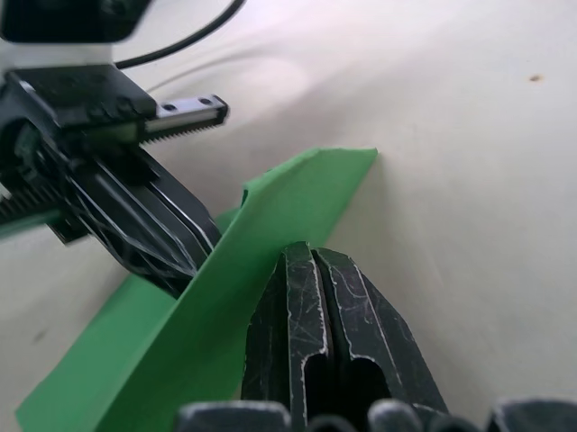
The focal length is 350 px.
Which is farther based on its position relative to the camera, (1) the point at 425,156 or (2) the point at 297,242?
(1) the point at 425,156

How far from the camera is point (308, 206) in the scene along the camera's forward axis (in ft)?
0.353

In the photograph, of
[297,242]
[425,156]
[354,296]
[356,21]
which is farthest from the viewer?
[356,21]

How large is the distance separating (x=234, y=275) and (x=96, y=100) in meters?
0.075

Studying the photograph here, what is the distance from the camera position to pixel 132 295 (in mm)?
139

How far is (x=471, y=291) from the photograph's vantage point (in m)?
0.097

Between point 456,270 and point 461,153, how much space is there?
0.048m

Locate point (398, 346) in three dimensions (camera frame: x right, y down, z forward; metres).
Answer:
(0.019, 0.023, 0.061)

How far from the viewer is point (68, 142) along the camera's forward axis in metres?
0.107

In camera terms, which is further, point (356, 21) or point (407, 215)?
point (356, 21)

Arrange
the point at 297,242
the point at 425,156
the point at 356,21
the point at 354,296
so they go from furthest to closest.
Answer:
1. the point at 356,21
2. the point at 425,156
3. the point at 297,242
4. the point at 354,296

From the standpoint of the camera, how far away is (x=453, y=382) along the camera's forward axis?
0.085 meters

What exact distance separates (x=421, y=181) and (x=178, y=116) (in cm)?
9.7

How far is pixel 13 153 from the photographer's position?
117mm

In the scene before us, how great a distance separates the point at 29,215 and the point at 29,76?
0.142 feet

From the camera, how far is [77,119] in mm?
106

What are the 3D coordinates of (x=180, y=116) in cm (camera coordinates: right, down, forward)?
(-4.4, -3.9, 14.3)

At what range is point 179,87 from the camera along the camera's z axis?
0.239 meters

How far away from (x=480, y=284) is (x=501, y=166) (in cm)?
4.5

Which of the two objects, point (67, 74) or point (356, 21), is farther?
point (356, 21)

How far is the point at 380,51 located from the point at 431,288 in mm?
138

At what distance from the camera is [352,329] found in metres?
0.062

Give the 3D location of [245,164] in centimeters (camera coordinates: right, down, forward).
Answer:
(-2.0, -2.3, 16.5)
